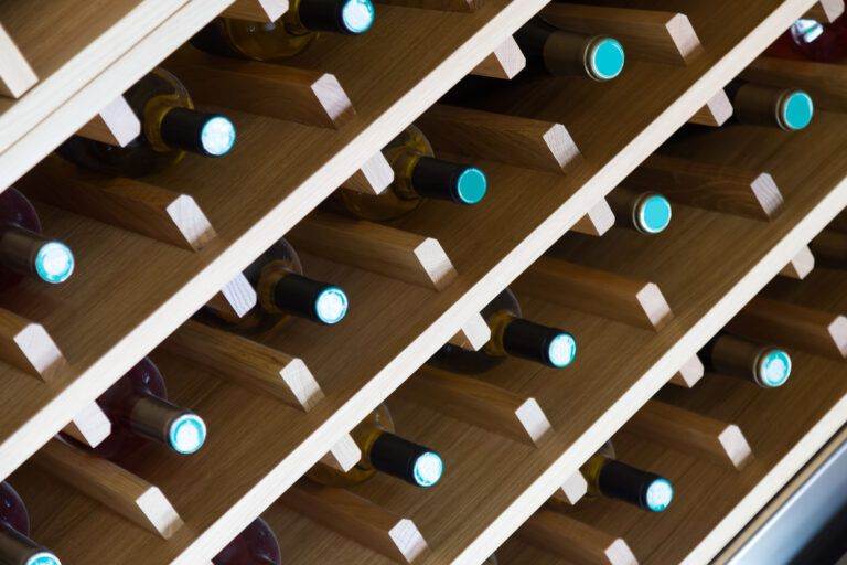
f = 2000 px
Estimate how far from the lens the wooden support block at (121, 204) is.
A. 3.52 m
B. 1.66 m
B
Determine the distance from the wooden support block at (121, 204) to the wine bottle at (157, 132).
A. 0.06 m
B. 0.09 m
B
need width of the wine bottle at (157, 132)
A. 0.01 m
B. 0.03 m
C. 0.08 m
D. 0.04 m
C
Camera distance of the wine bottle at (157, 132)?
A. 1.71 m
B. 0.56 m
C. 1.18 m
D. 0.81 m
A
